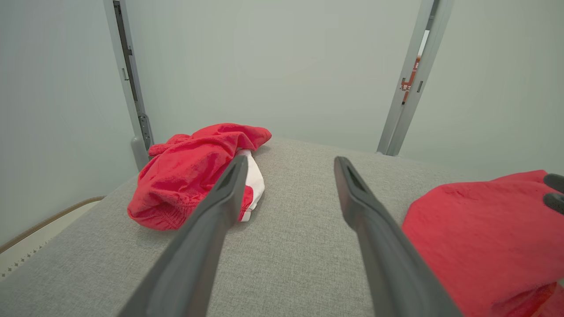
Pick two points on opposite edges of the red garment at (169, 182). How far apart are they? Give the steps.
Real span ≈ 18.2 cm
Opposite edges: (133, 219), (229, 123)
Span in pixels = sqrt((229 - 133)^2 + (219 - 123)^2) = 136 px
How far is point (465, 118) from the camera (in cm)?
65.5
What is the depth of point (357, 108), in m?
0.72
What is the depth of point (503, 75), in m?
0.58
